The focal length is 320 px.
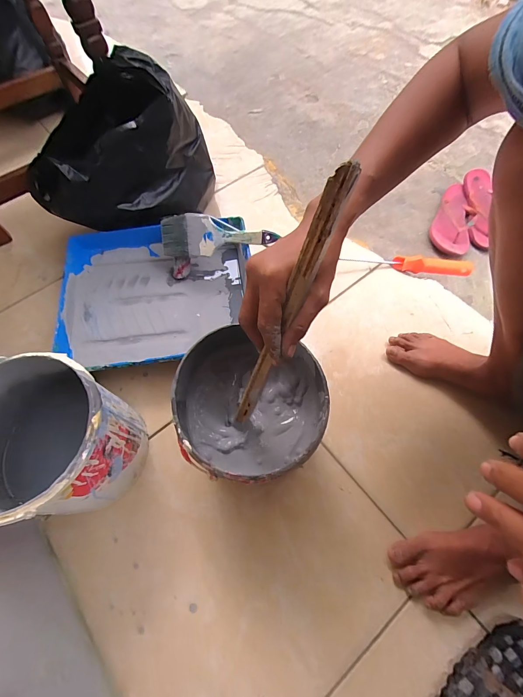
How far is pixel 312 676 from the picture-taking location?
40.4cm

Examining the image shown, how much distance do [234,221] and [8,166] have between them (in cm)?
72.2

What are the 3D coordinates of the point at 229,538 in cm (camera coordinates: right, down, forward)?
(-4.6, 27.8, 47.0)

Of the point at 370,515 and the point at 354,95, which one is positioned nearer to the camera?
the point at 370,515

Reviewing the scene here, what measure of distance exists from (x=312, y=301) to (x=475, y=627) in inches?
19.10

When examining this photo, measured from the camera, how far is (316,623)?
16.97 inches

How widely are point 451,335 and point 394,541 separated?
1.235ft

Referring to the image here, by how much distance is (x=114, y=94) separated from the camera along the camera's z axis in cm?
52.2

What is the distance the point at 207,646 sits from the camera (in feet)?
1.36

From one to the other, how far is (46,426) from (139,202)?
1.354ft

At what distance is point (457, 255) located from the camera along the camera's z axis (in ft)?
2.69

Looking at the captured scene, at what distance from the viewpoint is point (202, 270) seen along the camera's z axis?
0.66 metres

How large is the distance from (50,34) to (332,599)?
1.35 m

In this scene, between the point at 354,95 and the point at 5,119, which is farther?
the point at 354,95

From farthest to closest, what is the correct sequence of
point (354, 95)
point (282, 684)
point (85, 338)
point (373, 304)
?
point (354, 95) → point (373, 304) → point (85, 338) → point (282, 684)

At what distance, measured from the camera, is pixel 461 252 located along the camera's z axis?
0.82m

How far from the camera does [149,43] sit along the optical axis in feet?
4.76

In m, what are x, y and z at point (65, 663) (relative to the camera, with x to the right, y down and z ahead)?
(-0.225, 0.360, 0.367)

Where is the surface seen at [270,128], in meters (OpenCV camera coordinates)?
(0.030, -0.774, 1.130)

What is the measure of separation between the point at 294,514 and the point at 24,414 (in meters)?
0.42

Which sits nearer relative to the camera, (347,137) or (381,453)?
(381,453)

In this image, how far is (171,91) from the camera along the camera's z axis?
51.4 cm

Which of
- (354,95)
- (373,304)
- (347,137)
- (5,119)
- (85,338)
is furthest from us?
(354,95)
